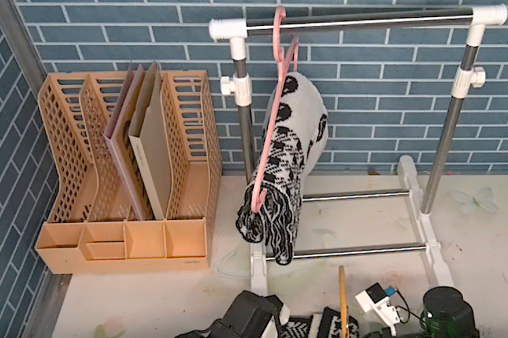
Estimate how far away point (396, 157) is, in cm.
122.7
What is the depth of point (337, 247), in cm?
109.3
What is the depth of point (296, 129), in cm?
86.0
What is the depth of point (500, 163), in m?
1.261
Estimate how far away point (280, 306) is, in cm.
84.5
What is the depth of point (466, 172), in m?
1.276
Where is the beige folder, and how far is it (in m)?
(151, 150), 0.898 m
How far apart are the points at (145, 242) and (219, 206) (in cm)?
19.2
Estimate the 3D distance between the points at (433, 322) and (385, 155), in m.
0.595
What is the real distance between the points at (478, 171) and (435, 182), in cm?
30.9
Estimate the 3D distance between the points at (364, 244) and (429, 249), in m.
0.138
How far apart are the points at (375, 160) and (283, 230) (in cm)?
45.8
